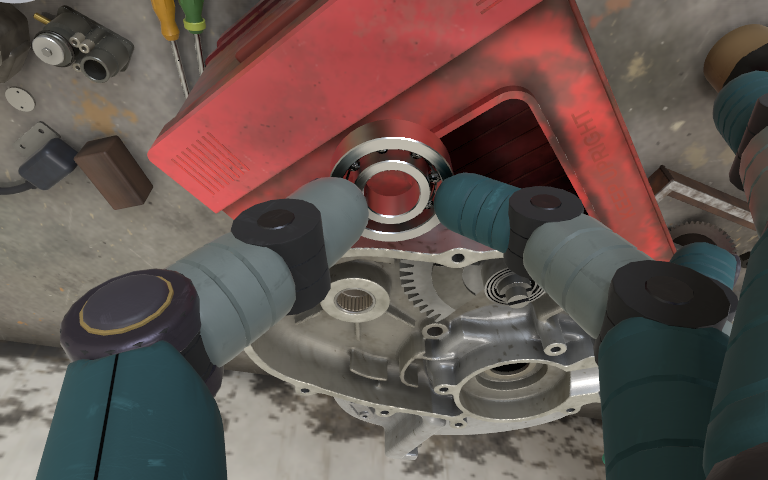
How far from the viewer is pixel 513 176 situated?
56.8 centimetres

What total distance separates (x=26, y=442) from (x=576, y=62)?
0.866 m

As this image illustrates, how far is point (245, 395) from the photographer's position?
0.843m

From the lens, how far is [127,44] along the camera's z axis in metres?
0.458

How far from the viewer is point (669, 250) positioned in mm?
388

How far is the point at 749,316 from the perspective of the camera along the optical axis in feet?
0.261

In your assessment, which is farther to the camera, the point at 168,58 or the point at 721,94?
the point at 168,58

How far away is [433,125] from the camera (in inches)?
12.13

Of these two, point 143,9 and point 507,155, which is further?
point 507,155

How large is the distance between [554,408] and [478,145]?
0.934ft

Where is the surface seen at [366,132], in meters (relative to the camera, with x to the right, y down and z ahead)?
(-0.007, -0.045, 0.200)

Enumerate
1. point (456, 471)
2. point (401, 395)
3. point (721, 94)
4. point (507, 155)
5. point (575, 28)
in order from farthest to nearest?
point (456, 471) > point (507, 155) > point (401, 395) > point (575, 28) > point (721, 94)

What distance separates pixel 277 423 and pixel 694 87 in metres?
0.765

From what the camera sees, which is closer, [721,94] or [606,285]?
[606,285]

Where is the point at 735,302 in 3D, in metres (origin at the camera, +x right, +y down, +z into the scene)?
(0.129, 0.023, 0.176)

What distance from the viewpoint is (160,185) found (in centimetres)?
58.0

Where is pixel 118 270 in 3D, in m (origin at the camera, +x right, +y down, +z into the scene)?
(-0.379, 0.043, 0.684)

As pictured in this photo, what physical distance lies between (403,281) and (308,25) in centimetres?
16.7

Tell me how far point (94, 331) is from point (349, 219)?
9.2 cm

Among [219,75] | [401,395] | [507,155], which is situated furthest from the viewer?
[507,155]

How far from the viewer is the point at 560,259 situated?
151 millimetres

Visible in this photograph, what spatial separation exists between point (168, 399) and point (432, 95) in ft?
0.781

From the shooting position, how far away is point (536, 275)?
6.40 inches
